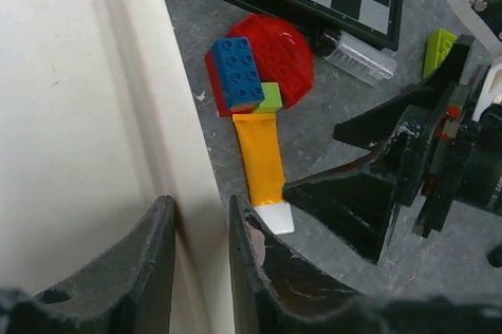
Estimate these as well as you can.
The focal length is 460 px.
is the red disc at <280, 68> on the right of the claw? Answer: Yes.
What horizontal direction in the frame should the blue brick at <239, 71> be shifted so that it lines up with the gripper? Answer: left
